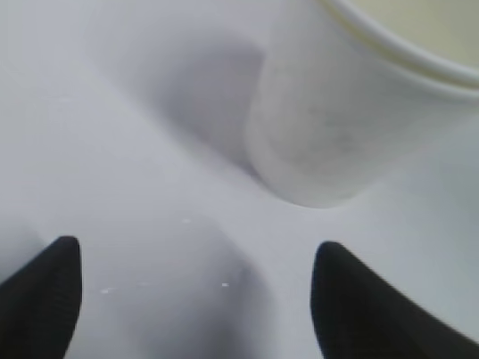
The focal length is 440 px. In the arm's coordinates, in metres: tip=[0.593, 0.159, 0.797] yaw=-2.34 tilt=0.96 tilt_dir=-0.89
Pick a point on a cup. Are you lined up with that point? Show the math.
Cup: at (332, 115)
Going straight down, the gripper lands at: (189, 281)
Gap right in the picture ~ 0.031 m
Gap up in the picture ~ 0.034 m
Picture right, in the arm's axes = (cos(yaw), sin(yaw)) = (cos(-2.34), sin(-2.34)) = (-0.696, -0.718)
Picture up, in the arm's axes = (-sin(yaw), cos(yaw)) = (0.718, -0.696)
Move = gap right * picture right + gap up * picture up = 0.031 * (-0.696, -0.718) + 0.034 * (0.718, -0.696) = (0.003, -0.046) m
New position = tip + move = (0.593, 0.159) + (0.003, -0.046) = (0.596, 0.113) m
Length of the move = sqrt(0.003**2 + (-0.046)**2) = 0.046 m
Lined up (within 0.02 m)? 0.046 >= 0.02, so no
